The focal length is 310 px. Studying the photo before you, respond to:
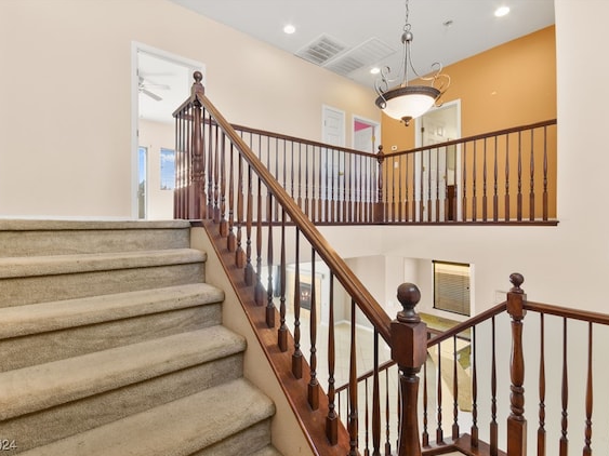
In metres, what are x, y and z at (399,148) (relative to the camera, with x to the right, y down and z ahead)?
(1.98, -1.65, 6.55)

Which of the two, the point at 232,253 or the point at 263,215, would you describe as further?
the point at 263,215

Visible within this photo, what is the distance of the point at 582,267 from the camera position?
2873mm

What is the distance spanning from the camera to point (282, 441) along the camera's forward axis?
4.30 ft

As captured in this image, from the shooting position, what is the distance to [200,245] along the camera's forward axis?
2031mm

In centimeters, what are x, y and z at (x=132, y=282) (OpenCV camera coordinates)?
(-94, 30, 170)

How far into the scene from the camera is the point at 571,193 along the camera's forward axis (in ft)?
9.55

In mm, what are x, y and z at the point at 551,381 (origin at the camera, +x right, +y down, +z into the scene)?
(2386, 1493, 3059)

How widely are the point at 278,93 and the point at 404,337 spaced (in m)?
5.09

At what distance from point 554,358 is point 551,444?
82 centimetres

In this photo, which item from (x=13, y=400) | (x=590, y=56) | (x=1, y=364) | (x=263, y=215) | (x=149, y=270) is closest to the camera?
(x=13, y=400)

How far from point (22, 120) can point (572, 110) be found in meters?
5.24

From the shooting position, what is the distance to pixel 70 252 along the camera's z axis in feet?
5.74

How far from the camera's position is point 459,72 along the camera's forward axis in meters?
5.59

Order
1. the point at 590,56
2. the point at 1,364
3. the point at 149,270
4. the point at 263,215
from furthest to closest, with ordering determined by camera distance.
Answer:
the point at 263,215
the point at 590,56
the point at 149,270
the point at 1,364

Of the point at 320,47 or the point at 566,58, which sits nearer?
the point at 566,58

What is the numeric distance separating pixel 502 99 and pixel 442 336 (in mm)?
4496

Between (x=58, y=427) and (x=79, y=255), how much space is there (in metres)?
0.91

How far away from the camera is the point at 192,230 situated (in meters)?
2.15

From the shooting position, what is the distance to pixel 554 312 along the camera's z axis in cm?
170

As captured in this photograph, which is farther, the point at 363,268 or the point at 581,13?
the point at 363,268

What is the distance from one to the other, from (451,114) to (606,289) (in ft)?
14.7

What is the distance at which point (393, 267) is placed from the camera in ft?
19.1
